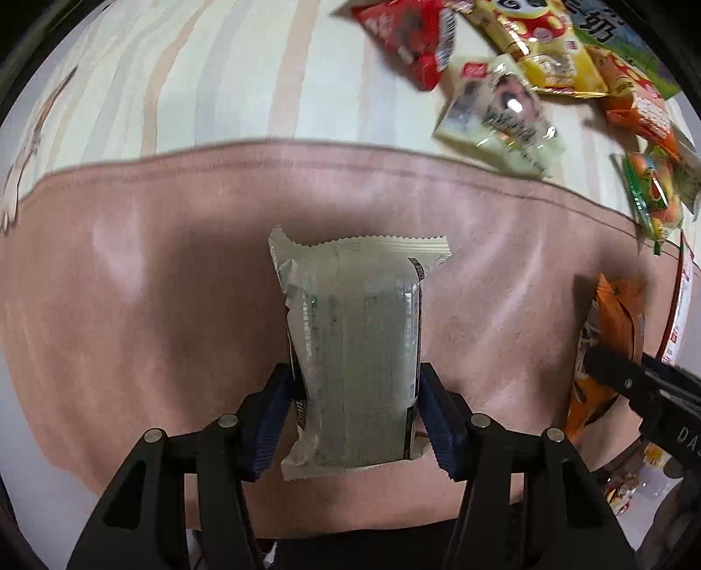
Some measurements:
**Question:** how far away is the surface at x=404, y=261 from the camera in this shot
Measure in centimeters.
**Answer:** 9.8 cm

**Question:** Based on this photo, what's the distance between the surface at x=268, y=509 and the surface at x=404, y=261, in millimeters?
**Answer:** 179 mm

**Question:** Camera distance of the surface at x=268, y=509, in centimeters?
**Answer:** 13.5 cm

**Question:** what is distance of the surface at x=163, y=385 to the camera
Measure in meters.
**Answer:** 0.124 m

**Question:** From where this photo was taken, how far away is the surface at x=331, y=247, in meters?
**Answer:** 0.103 m

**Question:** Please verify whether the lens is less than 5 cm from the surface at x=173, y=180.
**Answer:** no

